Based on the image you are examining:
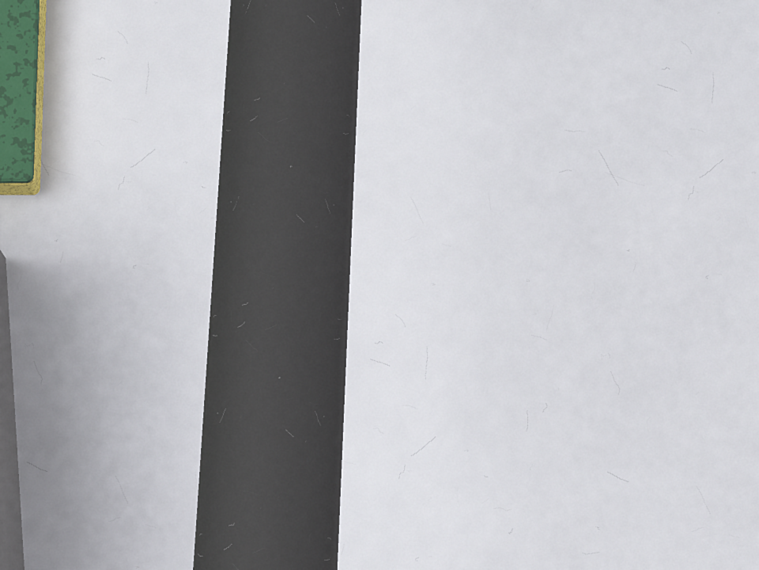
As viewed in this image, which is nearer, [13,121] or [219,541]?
[219,541]

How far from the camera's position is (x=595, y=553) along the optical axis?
1235 millimetres

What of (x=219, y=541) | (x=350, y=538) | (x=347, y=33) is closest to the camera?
(x=219, y=541)

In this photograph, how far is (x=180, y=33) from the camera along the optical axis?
127.9cm

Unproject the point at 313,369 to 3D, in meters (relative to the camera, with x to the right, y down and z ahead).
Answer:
(-0.021, 0.026, 0.840)

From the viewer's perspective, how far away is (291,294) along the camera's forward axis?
847 mm

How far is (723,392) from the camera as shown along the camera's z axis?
1249 mm

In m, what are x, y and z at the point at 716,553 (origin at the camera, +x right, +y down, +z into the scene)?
(0.154, 0.123, 1.235)

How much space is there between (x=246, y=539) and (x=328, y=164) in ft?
0.431

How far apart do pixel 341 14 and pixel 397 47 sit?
38.2 cm

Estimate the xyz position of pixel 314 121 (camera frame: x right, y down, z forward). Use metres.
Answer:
(-0.021, -0.053, 0.874)

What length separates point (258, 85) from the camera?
880 millimetres

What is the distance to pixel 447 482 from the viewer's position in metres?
1.240

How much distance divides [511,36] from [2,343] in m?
0.280

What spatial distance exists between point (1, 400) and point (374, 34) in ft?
0.819

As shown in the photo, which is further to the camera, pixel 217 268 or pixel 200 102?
pixel 200 102

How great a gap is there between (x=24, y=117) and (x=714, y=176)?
1.055 ft

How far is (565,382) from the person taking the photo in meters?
1.249

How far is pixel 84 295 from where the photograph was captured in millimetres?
1255

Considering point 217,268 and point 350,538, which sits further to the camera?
point 350,538

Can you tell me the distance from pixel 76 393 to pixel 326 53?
40.1cm

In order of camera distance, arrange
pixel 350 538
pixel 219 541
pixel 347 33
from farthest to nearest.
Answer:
pixel 350 538 → pixel 347 33 → pixel 219 541

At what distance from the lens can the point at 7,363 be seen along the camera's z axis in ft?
4.039
